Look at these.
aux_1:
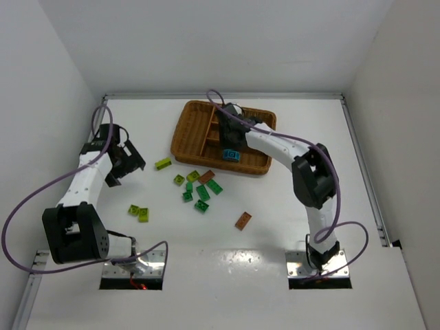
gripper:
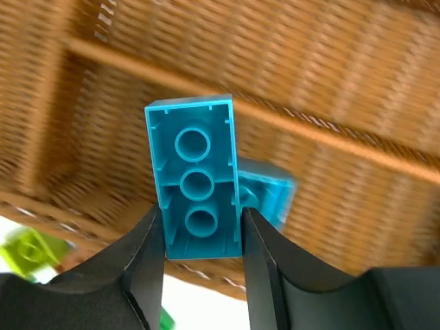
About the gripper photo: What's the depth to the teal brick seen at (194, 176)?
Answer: around 13.6cm
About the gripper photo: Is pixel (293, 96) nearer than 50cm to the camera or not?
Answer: yes
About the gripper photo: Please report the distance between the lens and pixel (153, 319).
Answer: around 10.0cm
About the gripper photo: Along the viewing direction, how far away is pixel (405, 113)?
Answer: around 22.0cm
